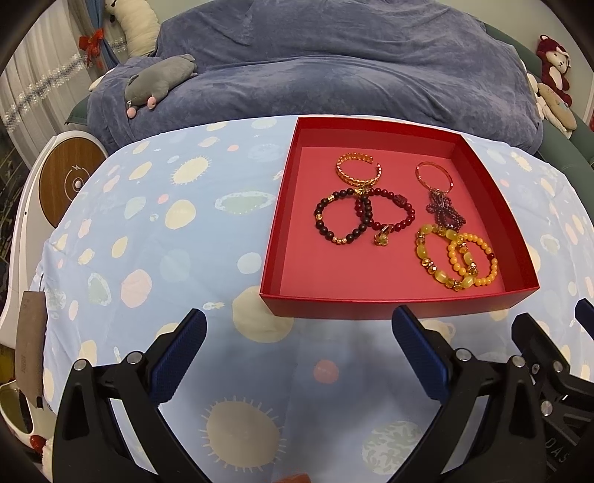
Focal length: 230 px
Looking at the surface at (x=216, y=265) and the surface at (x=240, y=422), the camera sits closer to the surface at (x=240, y=422).
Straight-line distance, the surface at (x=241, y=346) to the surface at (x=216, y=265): 0.08 metres.
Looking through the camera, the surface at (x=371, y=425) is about 0.12 metres away.
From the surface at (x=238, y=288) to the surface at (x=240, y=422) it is 0.12 metres.
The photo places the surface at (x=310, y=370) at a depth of 0.15 metres.
